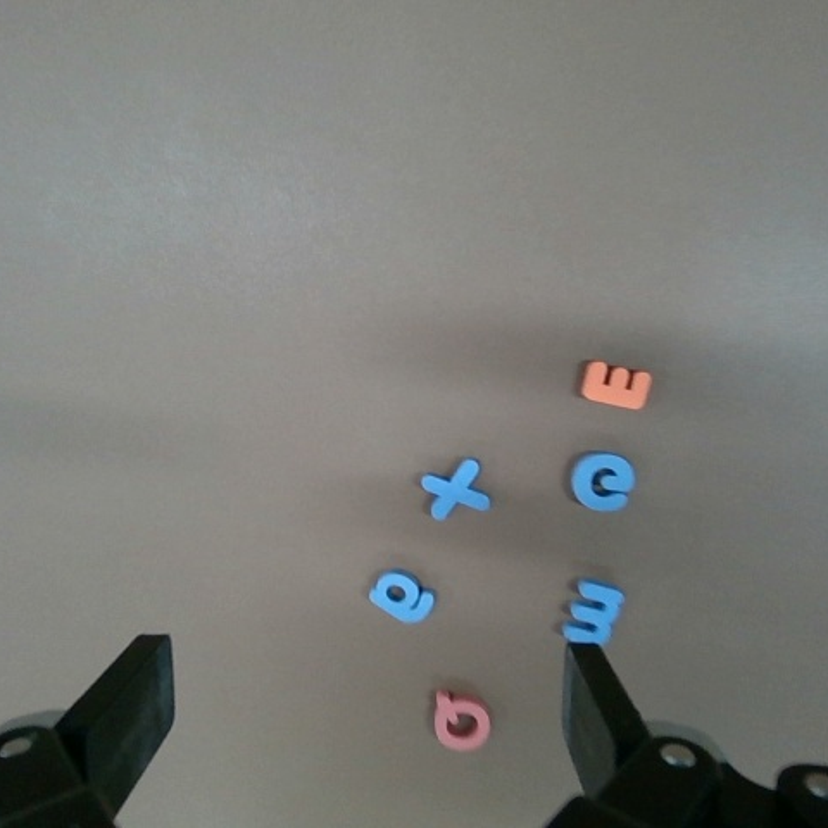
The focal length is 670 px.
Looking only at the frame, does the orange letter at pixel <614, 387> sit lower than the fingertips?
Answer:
no
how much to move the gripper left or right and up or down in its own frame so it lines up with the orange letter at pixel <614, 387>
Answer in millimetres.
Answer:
right 116 millimetres, then up 64 millimetres
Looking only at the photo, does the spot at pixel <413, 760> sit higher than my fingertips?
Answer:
no
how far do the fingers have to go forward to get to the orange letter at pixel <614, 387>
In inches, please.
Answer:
roughly 7.5 inches
